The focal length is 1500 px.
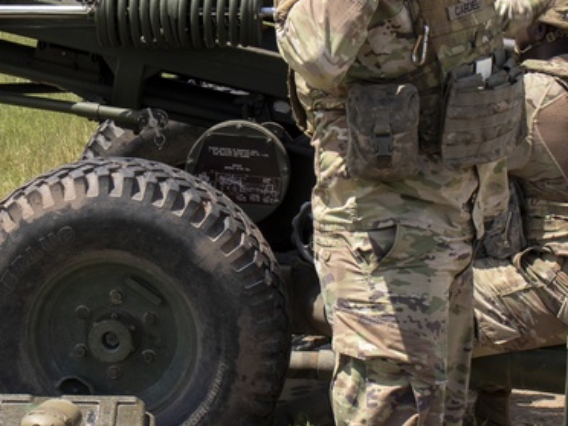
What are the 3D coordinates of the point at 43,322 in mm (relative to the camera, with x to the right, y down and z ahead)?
(-725, 331, 4518)

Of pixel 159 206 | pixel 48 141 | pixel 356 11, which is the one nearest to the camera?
pixel 356 11

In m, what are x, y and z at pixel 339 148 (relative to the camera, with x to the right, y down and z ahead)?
(0.14, -0.16, 3.70)

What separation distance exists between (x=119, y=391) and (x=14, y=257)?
0.53 meters

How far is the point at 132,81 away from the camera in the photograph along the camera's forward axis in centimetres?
500

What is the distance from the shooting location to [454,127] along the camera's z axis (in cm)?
365

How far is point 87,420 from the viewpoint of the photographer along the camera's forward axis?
13.7 ft

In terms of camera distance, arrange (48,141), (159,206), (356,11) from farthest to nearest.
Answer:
(48,141), (159,206), (356,11)

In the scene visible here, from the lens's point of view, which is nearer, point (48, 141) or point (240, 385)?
point (240, 385)

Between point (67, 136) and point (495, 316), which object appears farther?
point (67, 136)

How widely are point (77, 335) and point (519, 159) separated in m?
1.43

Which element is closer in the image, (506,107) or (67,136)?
(506,107)

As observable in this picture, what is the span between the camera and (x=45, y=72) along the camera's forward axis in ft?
17.1

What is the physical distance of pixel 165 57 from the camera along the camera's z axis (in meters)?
4.91

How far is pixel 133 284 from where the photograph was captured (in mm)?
4495

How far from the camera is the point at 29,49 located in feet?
17.1

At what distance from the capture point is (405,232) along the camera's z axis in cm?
368

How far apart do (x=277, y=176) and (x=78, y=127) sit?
5.23 m

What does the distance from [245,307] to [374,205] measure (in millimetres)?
762

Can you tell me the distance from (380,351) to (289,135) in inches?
56.1

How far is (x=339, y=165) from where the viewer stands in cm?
371

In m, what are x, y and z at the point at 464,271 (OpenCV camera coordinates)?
(0.46, 0.15, 3.86)

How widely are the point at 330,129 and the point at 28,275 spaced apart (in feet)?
3.80
